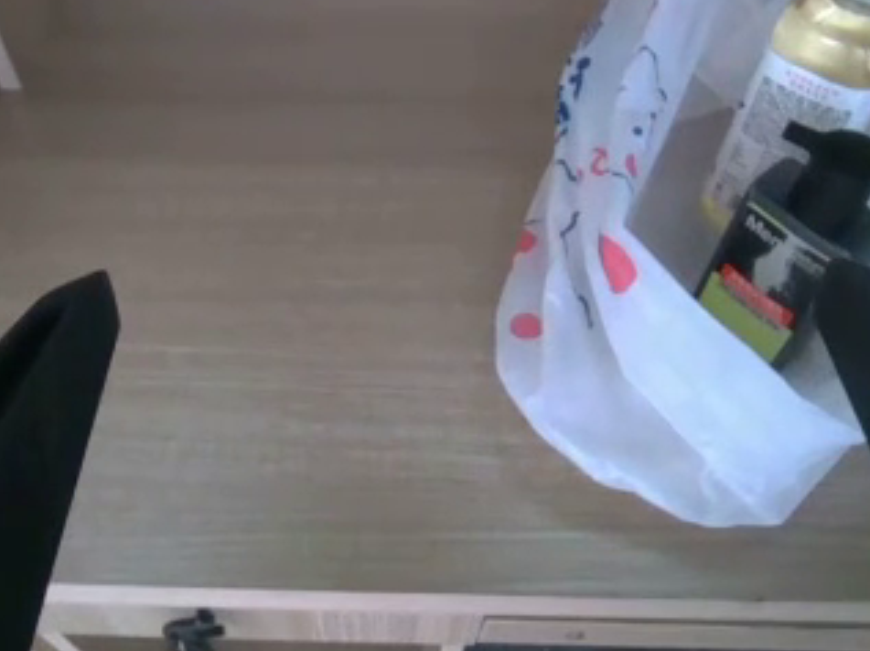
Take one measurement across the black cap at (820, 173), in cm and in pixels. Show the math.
Actual span ~ 4.0 cm
Edge pixels: (794, 214), (849, 129)
Apparent span = sqrt((849 - 794)**2 + (214 - 129)**2) = 101 px
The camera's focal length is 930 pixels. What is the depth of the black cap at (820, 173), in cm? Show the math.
Depth = focal length * actual span / apparent span = 930 * 4.0 / 101 = 36.8 cm
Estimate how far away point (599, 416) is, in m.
0.406
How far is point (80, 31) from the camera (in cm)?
61.8
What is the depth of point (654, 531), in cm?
42.3
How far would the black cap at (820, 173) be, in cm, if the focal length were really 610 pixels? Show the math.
Depth = focal length * actual span / apparent span = 610 * 4.0 / 101 = 24.2 cm
